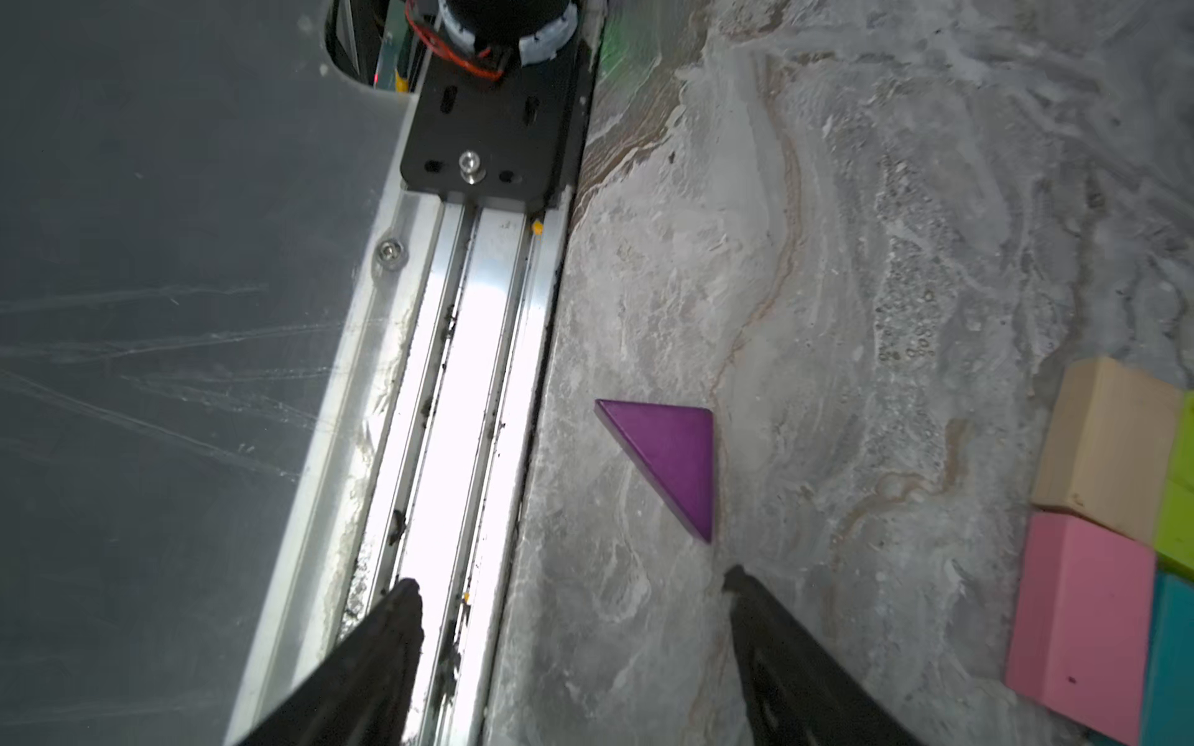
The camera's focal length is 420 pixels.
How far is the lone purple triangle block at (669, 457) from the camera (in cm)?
14.5
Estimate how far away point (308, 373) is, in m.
0.178
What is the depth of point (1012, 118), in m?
0.202
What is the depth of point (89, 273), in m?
0.189
